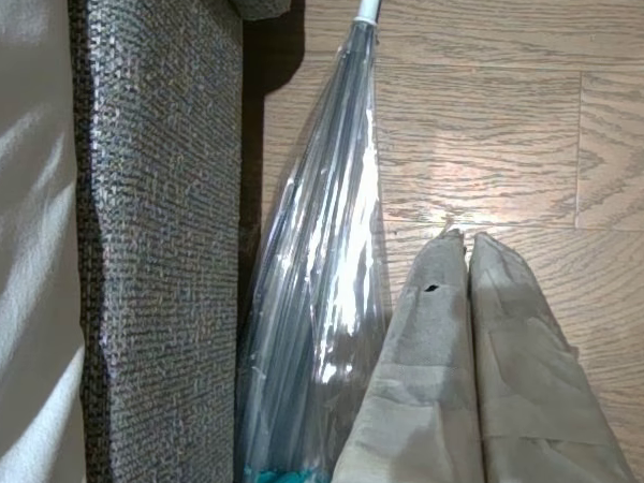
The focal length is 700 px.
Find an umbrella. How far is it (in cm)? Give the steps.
Position in the image: (315, 326)
Edges: (255, 277), (383, 301)
Size in the image = √((383 − 255)² + (301 − 277)²) = 130 px
Actual size ≈ 10.3 cm
Depth = focal length × actual size / size in the image = 700 × 10.3 / 130 = 55.5 cm
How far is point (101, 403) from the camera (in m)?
0.285
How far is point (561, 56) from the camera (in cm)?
58.9
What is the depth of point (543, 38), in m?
0.589
